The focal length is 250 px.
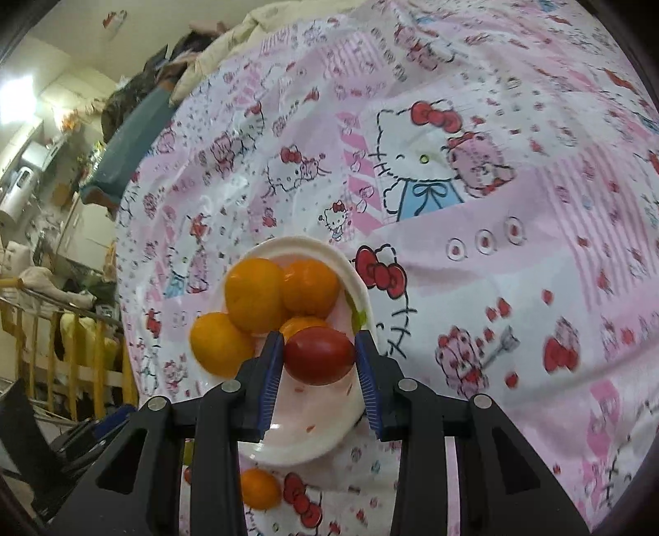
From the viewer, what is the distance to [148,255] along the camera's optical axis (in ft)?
1.243

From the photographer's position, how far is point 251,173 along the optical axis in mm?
301

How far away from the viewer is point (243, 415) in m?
0.070

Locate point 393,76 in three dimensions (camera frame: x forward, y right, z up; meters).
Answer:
(0.216, 0.085, 0.227)

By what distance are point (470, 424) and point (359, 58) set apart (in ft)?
1.217

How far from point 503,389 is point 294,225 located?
225 millimetres

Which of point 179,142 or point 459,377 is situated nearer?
point 459,377

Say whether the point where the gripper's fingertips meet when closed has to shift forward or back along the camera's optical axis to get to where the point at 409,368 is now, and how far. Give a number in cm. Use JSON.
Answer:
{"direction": "forward", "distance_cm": 1.9}

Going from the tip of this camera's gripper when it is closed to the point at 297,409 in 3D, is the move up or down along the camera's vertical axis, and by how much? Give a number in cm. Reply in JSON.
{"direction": "down", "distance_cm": 7.5}

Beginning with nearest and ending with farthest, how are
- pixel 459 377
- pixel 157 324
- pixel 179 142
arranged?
pixel 459 377, pixel 157 324, pixel 179 142

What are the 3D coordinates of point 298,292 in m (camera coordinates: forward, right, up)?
(0.181, -0.015, -0.012)

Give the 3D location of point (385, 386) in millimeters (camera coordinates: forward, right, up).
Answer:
(81, 23, -39)

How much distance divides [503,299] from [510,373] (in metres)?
0.045

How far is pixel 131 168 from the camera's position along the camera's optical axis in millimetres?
410

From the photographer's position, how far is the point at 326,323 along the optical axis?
182 mm

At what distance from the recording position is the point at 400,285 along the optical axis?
0.169 m

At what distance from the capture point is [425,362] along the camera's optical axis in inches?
5.59

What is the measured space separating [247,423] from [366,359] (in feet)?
0.172

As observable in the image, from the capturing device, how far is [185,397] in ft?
0.843

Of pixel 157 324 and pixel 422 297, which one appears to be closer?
pixel 422 297

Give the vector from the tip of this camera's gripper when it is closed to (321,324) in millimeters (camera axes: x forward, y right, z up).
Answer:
(48, 0, 1)

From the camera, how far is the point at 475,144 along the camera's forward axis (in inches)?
5.97

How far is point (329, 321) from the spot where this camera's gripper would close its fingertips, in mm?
66

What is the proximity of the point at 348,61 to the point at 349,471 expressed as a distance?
43.0 centimetres

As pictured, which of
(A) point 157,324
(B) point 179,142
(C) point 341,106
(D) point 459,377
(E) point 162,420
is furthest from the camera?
(B) point 179,142

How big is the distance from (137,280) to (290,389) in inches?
14.88
